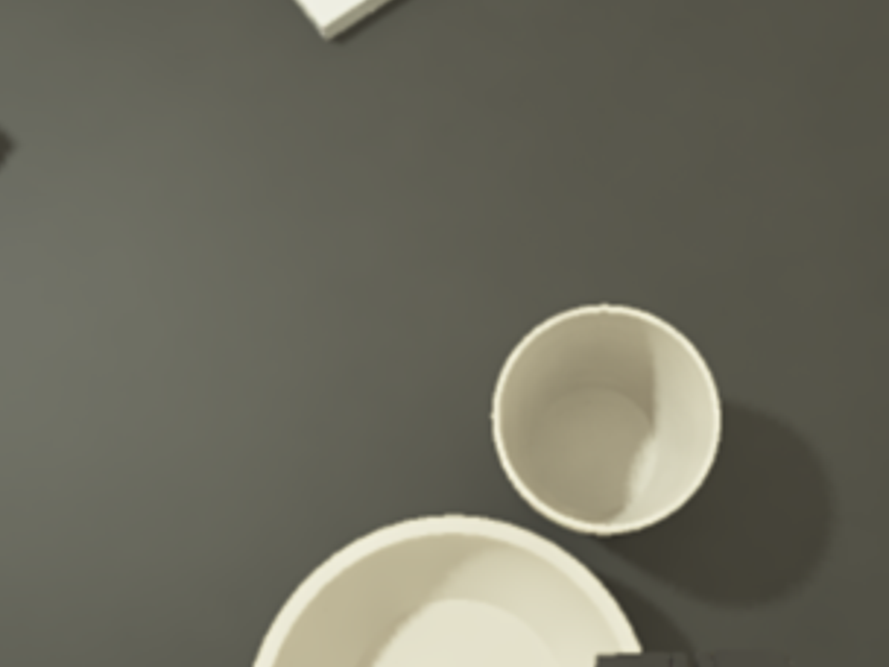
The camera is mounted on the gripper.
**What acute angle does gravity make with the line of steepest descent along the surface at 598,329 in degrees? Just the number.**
4

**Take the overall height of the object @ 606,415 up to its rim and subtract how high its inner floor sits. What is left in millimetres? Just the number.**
70

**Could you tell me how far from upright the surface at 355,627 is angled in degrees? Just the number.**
40

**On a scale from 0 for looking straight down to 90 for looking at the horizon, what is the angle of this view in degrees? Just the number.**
14

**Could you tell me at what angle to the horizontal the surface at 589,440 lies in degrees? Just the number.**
0

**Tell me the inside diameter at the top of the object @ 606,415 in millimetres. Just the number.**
65

